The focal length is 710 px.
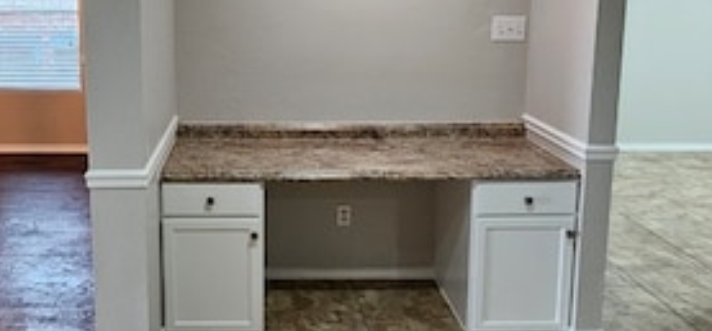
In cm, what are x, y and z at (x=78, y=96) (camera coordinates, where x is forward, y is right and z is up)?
(618, -256, 63)

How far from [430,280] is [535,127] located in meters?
1.01

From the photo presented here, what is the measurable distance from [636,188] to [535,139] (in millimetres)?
2513

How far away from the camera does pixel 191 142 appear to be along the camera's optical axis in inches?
140

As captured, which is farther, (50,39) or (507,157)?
(50,39)

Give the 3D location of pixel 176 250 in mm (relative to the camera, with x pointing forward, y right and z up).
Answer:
(3097, -803, -370)

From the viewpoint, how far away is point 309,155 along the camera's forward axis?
11.3 ft

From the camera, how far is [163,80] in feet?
10.2

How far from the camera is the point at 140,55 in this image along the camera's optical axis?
8.18ft

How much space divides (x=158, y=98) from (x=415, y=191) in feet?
5.12

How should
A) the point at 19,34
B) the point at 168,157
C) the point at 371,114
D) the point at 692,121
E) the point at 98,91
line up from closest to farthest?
the point at 98,91, the point at 168,157, the point at 371,114, the point at 19,34, the point at 692,121

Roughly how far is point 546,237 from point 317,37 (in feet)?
4.71

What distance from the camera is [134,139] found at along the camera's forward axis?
2.59 metres

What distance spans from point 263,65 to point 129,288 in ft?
4.62

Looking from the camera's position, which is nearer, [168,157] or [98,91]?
[98,91]

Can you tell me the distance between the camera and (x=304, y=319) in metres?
3.54

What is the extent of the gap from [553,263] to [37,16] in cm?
483

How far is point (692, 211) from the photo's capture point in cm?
548

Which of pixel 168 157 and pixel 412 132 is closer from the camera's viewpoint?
pixel 168 157

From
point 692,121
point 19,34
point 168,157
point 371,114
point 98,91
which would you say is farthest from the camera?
point 692,121

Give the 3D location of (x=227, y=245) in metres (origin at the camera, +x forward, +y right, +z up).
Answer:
(3.13, -0.58, -0.35)

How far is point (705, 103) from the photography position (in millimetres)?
7096

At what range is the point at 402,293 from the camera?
3.91m
